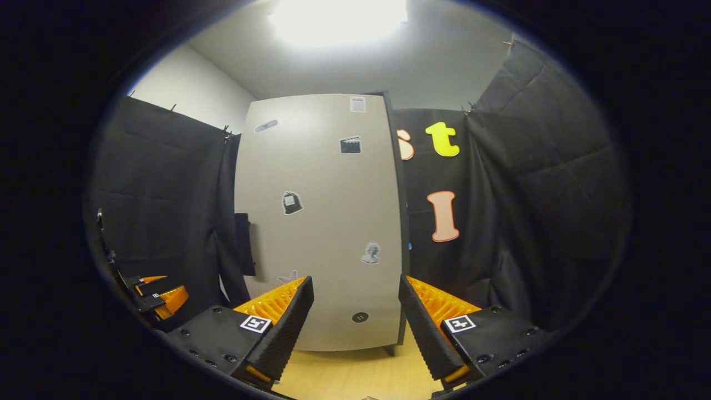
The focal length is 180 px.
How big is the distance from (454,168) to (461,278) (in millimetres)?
622

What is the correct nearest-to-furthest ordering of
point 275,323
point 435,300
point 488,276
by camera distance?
1. point 275,323
2. point 435,300
3. point 488,276

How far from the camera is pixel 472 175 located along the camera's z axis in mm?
758

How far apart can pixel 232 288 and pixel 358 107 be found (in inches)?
36.52

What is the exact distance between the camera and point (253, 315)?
2.52 inches

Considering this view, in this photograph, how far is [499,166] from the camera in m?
0.589

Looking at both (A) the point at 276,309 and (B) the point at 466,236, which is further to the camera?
(B) the point at 466,236

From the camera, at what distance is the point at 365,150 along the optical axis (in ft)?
1.059

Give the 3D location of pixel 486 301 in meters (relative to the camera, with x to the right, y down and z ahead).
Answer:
(0.648, 0.548, 0.565)

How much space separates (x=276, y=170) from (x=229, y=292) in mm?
768

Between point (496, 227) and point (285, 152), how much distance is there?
916mm

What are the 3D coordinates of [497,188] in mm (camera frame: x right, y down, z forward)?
(664, -86, 636)

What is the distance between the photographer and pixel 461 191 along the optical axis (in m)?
0.757

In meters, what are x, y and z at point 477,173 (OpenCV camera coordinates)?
(0.628, -0.179, 0.746)

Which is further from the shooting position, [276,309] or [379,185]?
[379,185]

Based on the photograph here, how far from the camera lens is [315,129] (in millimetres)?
317

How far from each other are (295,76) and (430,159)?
5.899 feet

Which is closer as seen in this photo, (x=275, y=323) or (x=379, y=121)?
(x=275, y=323)

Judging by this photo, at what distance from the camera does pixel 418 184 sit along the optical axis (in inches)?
30.97

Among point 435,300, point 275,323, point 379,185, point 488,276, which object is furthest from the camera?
point 488,276

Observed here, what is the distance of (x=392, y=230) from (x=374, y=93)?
1.171ft

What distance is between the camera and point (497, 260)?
611 millimetres

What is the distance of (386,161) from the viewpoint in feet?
1.063
